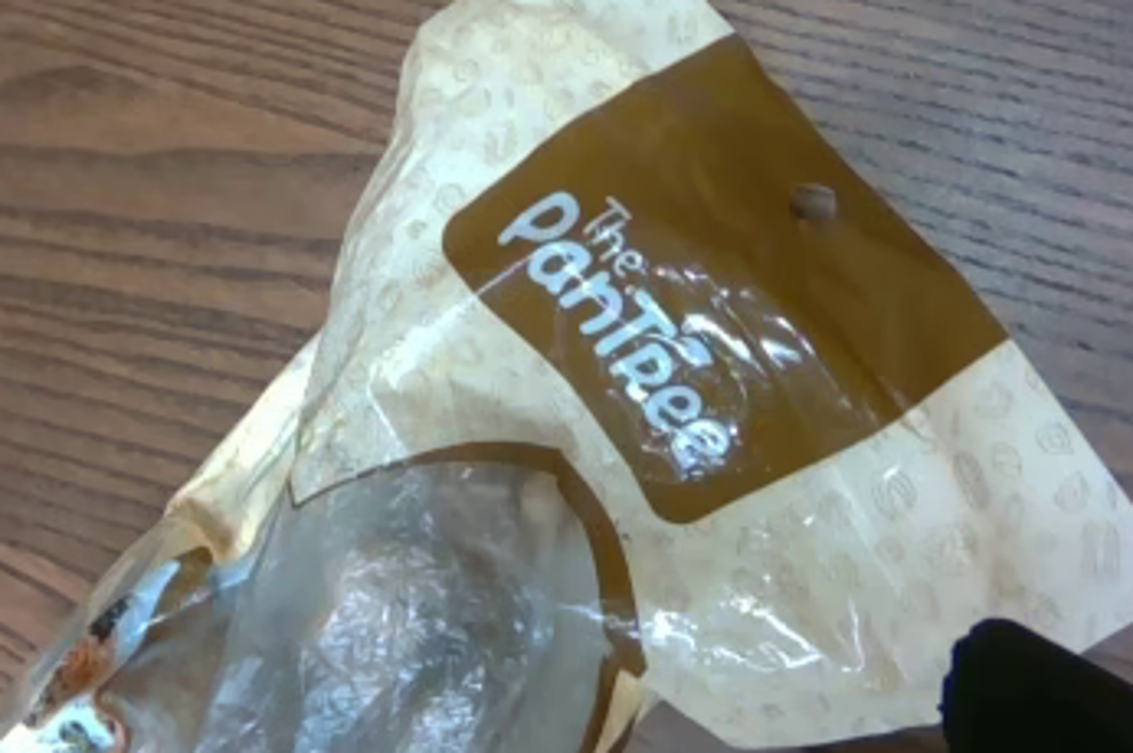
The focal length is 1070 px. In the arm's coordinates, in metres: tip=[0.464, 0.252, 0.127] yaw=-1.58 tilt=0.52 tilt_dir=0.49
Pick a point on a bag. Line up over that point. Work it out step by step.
Bag: pixel (646, 355)
Spot straight below the gripper: (576, 504)
Offset right in the picture ≈ 0.011 m
Offset up in the picture ≈ 0.025 m
Picture right, in the arm's axes = (cos(yaw), sin(yaw)) = (cos(-1.58), sin(-1.58)) = (-0.009, -1.000)
Picture up, in the arm's axes = (-sin(yaw), cos(yaw)) = (1.000, -0.009)
Move = offset right × picture right + offset up × picture up = 0.011 × (-0.009, -1.000) + 0.025 × (1.000, -0.009) = (0.025, -0.011) m
Goal = tip + move = (0.464, 0.252) + (0.025, -0.011) = (0.489, 0.241) m
Distance to move = √(0.025² + (-0.011)²) = 0.027 m
Lined up to begin with (within 0.02 m)? 0.027 ≥ 0.02, so no
